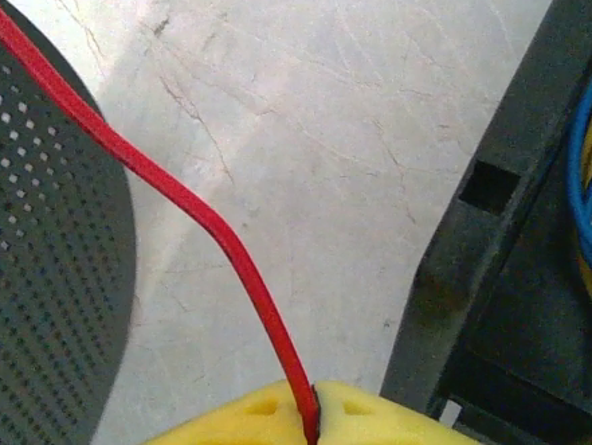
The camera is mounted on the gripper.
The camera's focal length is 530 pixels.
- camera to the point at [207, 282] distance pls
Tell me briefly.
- 179 mm.
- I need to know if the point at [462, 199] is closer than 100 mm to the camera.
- Yes.
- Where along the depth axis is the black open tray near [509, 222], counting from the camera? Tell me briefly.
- About 77 mm from the camera.
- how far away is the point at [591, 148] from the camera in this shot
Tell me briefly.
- Roughly 119 mm from the viewpoint.
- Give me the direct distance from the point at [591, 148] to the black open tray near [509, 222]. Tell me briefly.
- About 58 mm.
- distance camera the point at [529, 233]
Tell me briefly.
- Somewhere near 140 mm.
